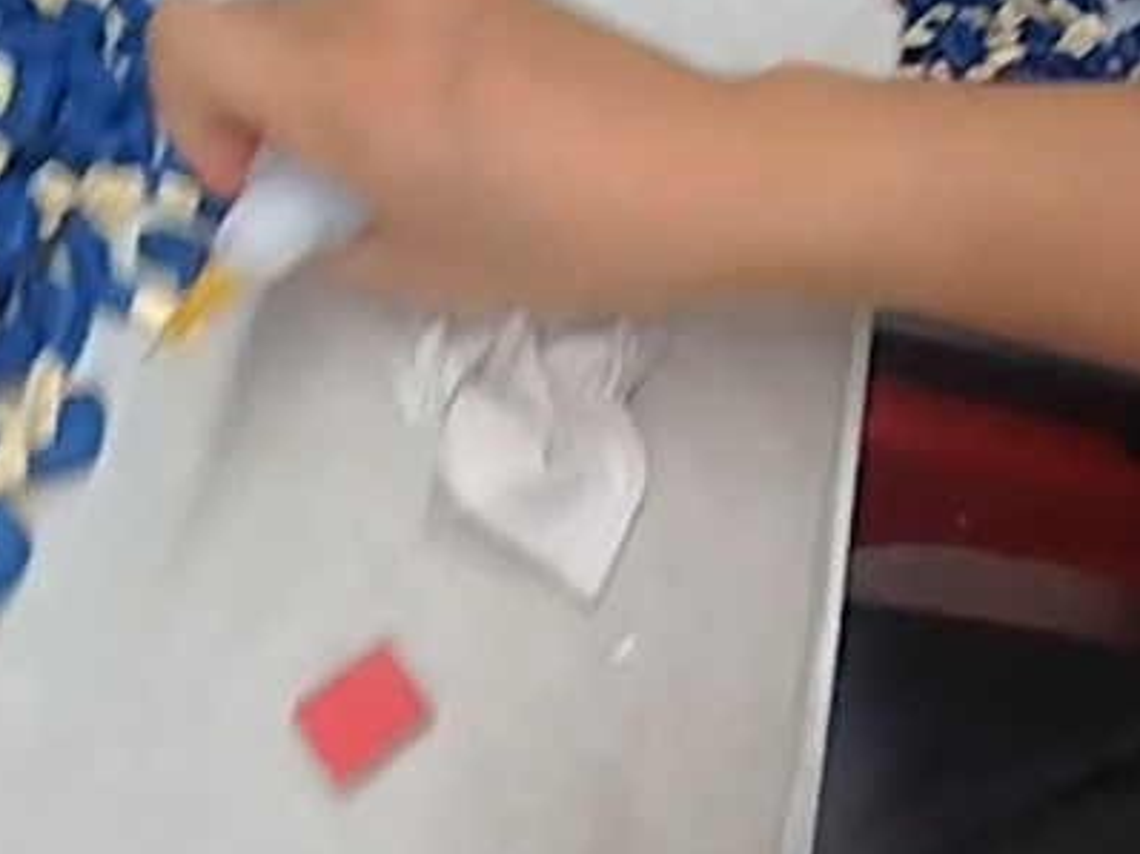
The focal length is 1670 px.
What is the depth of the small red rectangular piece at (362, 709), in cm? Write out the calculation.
Endpoints: (310, 757), (417, 678)
True size ≈ 2.6 cm
Apparent size = √((417 - 310)² + (757 - 678)²) = 133 px
Depth = focal length · true size / apparent size = 1670 · 2.6 / 133 = 32.6 cm
